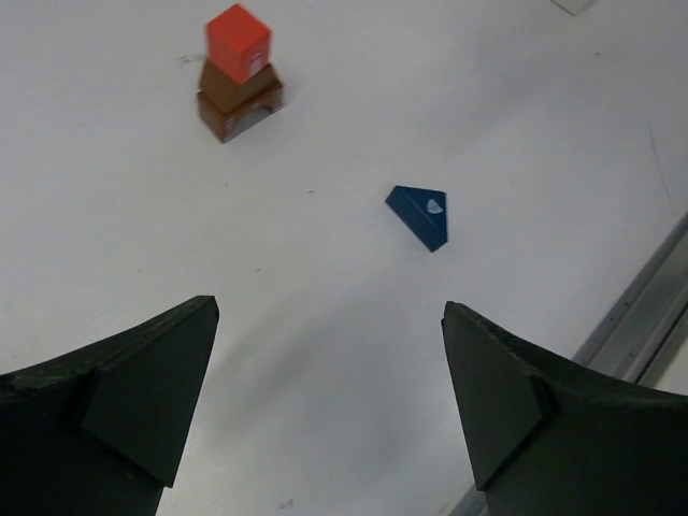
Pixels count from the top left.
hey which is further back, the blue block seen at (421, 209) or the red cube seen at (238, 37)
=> The blue block
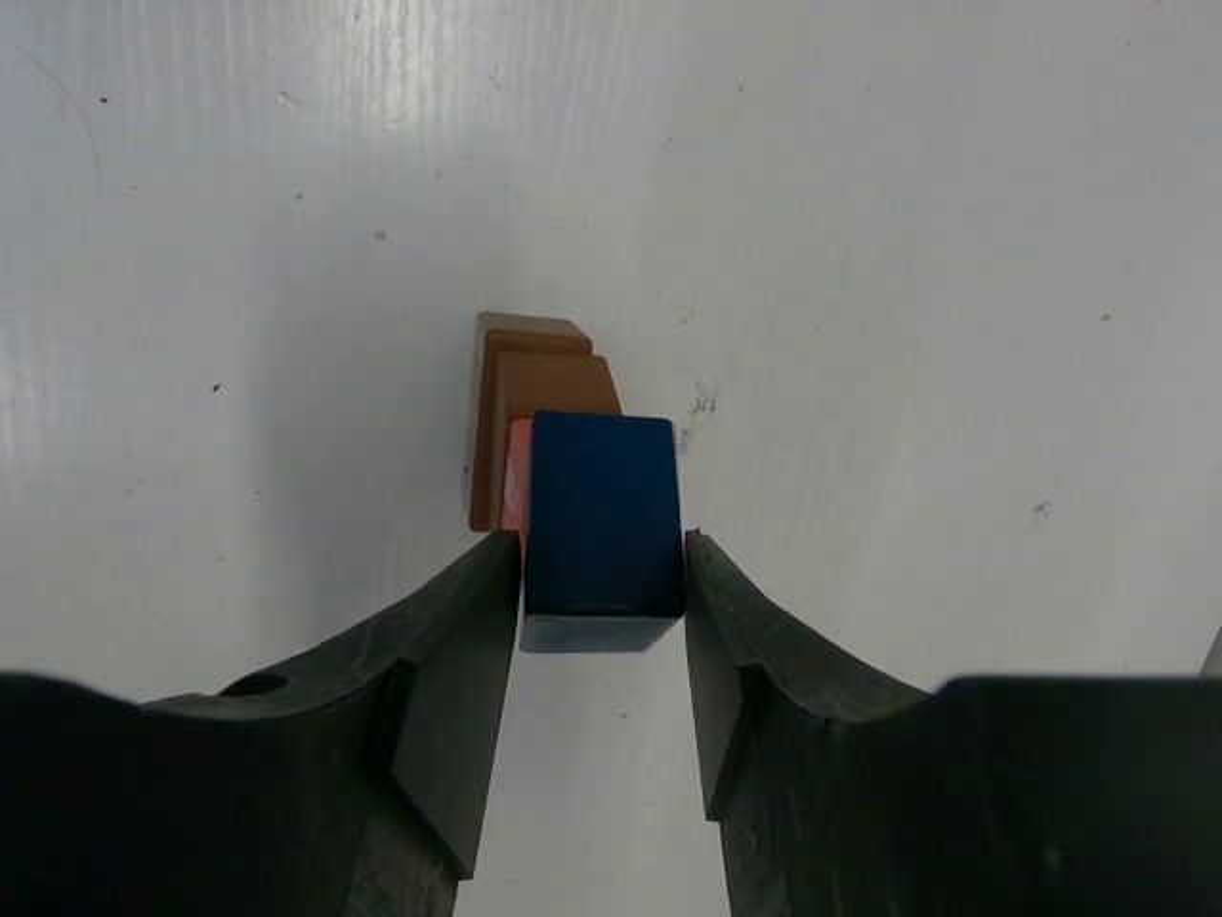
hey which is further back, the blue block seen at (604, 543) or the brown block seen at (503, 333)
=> The brown block
